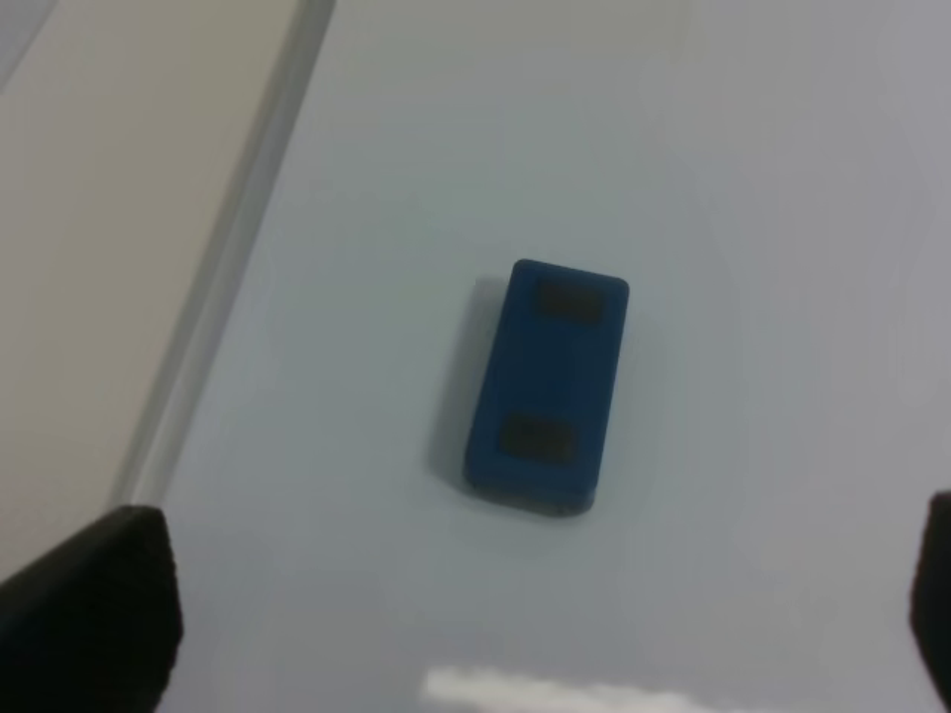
I'm curious how long the eraser is. Answer in cm. Tell me briefly.
Answer: Measured end to end, the eraser is approximately 11.1 centimetres.
Looking at the picture, what's the actual width of the eraser, in cm? Tell me briefly.
Answer: The width across the eraser works out to 5.5 centimetres.
How far away does the board sit from the point where this was shot, in cm? Use a full sentence.
Answer: The photo places the board at a depth of 46.7 centimetres.
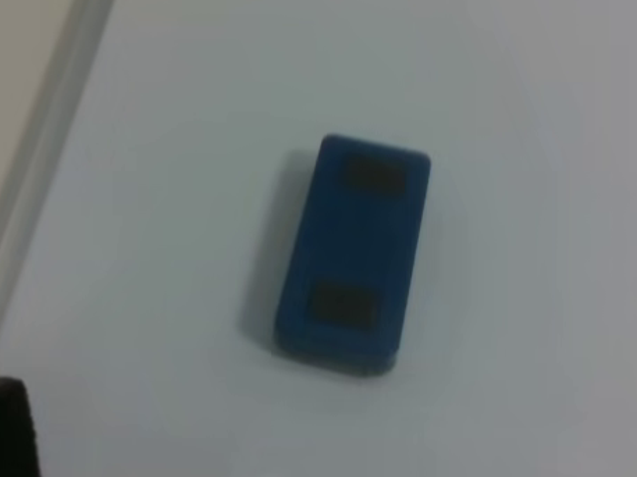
How far away does the eraser sit from the point where this was shot, in cm? Use a full sentence.
Answer: The photo places the eraser at a depth of 38.5 centimetres.
